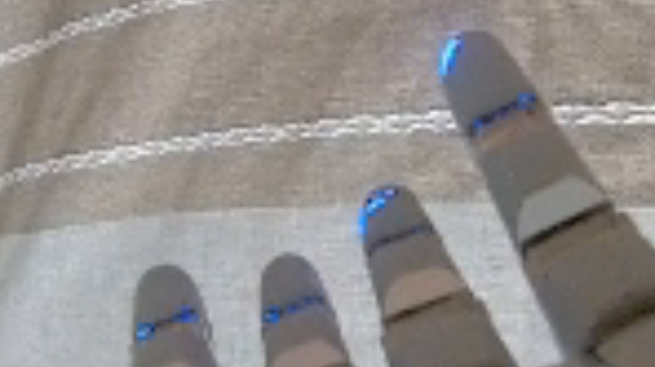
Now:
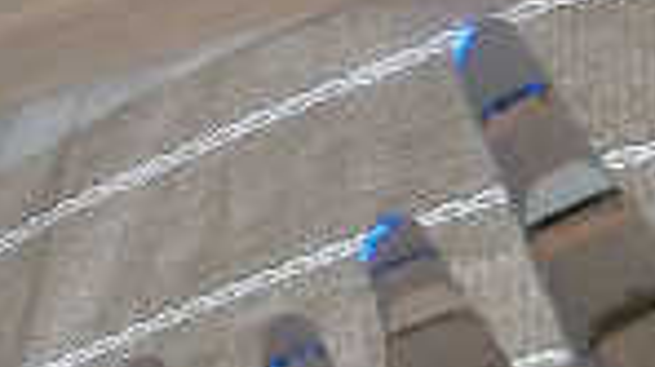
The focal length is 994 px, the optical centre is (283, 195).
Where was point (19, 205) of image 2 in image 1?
out of view
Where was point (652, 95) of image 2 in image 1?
out of view
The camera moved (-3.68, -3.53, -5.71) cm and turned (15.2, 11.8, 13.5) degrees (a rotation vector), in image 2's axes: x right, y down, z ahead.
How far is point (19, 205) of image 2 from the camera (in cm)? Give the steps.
In image 1: out of view, so can't triangulate
Depth by eye ≈ 81.0 cm
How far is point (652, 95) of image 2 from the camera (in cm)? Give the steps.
In image 1: out of view, so can't triangulate
Depth by eye ≈ 64.6 cm
